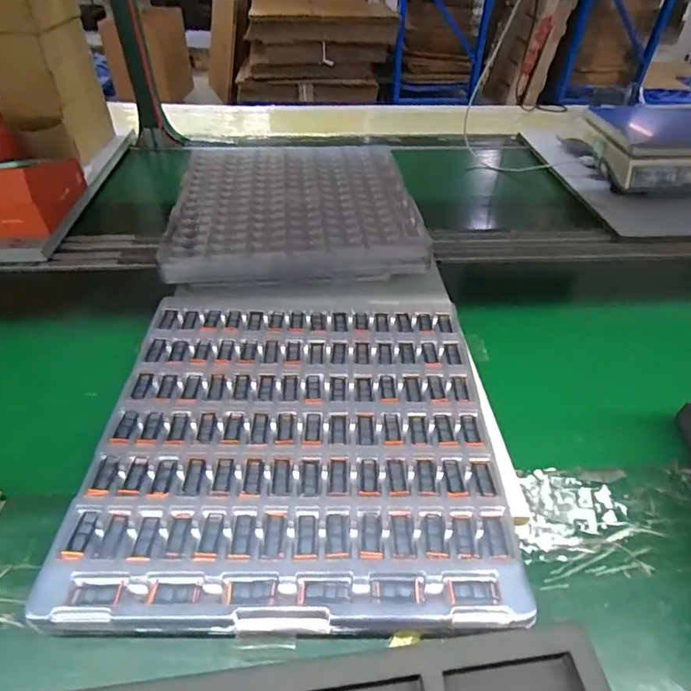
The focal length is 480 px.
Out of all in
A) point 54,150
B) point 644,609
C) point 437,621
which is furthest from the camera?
point 54,150

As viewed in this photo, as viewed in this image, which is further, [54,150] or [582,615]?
[54,150]

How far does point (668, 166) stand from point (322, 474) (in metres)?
0.897

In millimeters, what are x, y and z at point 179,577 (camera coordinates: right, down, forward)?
(-135, 188, 394)

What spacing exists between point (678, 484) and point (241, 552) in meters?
0.457

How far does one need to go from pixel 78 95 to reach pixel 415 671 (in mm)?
1090

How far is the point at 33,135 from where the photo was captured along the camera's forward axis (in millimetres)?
838

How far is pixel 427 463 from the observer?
1.559 ft

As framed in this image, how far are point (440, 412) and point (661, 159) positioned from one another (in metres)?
0.753

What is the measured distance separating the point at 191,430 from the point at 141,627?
18.0 centimetres

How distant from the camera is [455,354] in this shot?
583 mm

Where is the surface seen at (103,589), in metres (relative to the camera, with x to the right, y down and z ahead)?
(-0.194, 0.196, 0.391)

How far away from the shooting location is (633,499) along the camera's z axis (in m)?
0.494

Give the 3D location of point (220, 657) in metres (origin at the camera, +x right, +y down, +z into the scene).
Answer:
(-0.097, 0.242, 0.376)

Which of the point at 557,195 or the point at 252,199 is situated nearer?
the point at 252,199

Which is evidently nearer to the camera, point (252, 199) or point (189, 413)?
point (189, 413)

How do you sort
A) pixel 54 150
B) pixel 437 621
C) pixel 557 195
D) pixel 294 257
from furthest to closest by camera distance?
pixel 557 195
pixel 54 150
pixel 294 257
pixel 437 621

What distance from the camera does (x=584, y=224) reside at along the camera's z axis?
100.8 cm

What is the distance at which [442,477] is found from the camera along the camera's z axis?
464 mm

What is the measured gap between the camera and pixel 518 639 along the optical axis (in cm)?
37.8

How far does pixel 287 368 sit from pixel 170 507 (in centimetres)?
19.5

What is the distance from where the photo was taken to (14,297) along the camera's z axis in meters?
0.794

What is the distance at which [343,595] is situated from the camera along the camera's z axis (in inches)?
15.27
